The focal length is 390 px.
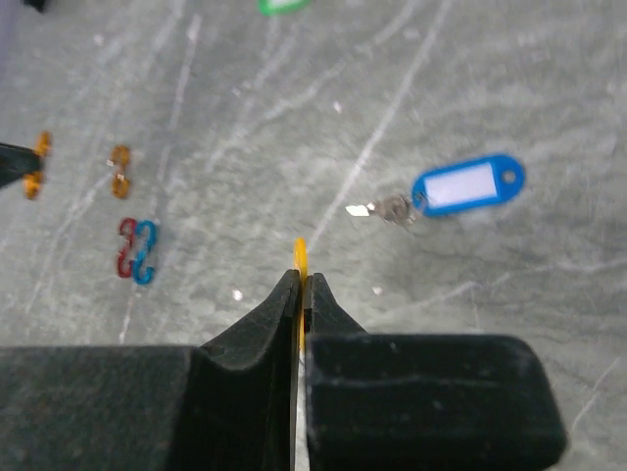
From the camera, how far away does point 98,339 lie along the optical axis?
13.07 inches

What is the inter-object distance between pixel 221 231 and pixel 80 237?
0.672 feet

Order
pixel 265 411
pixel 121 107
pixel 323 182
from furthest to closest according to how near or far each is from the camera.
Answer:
1. pixel 121 107
2. pixel 323 182
3. pixel 265 411

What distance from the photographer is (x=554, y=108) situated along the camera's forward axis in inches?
6.34

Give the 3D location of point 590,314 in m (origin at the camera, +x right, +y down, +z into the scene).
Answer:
(0.102, 0.031, 0.144)

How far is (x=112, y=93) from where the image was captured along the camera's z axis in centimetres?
38.5

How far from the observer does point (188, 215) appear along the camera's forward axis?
28.7 cm

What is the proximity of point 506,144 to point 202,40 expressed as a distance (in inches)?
10.12

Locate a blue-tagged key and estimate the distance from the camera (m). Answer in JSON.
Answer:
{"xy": [468, 183], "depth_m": 0.172}

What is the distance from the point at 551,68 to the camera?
164mm

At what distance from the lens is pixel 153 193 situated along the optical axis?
1.043 feet

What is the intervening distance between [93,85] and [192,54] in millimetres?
171

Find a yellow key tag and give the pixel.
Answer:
[300,255]

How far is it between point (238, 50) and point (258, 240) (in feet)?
0.48

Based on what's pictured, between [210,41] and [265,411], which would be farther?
[210,41]

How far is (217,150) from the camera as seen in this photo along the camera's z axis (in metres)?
0.28

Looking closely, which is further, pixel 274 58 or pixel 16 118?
pixel 16 118

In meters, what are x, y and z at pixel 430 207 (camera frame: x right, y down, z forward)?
(0.051, -0.012, 0.180)

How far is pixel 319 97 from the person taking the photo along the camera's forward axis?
0.765ft
